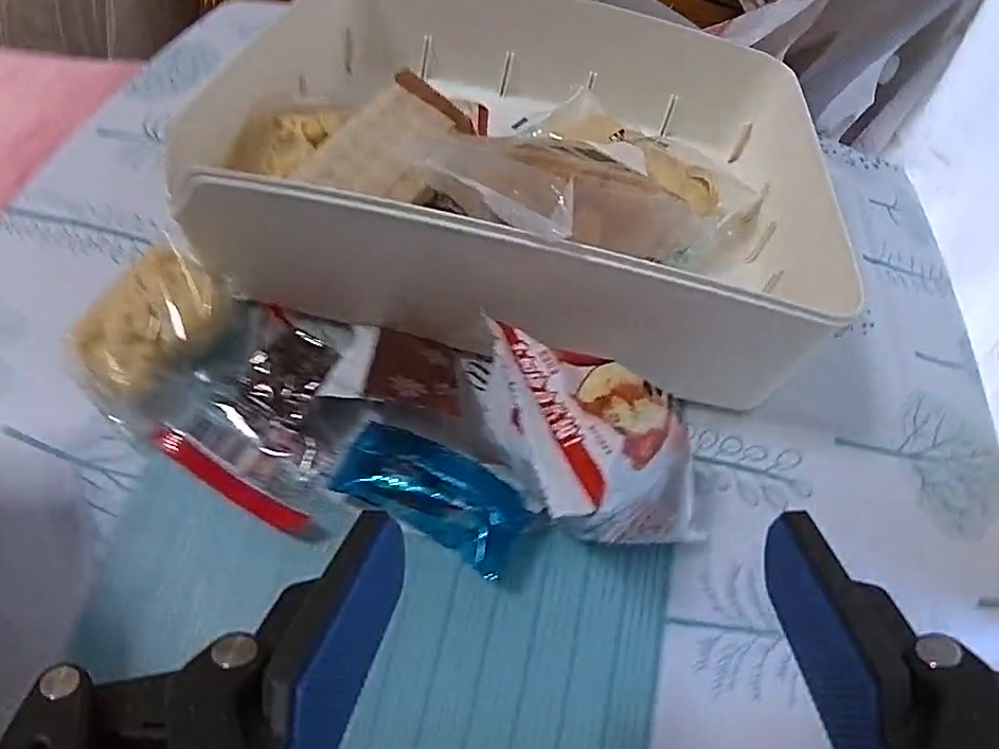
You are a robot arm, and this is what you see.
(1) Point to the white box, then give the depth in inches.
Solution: 477,278, 10.1 in
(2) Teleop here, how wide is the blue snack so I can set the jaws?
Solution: 1.4 in
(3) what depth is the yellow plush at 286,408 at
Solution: I can't answer that: there isn't a yellow plush in the photo.
